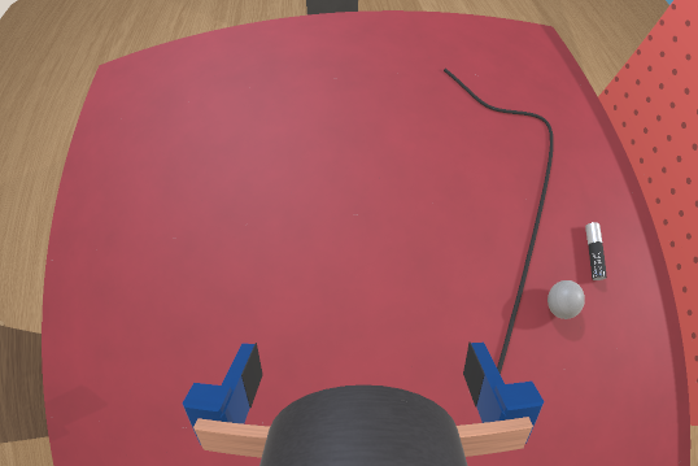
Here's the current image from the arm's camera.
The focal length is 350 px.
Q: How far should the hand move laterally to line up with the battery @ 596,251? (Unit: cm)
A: Right: 26.4 cm
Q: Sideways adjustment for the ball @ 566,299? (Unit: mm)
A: Right: 196 mm
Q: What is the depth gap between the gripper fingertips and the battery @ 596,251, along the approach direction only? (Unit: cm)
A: 17.9 cm
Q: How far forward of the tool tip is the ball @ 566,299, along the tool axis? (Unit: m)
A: 0.127 m
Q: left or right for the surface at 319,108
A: Left
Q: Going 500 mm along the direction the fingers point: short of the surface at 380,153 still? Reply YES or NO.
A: NO
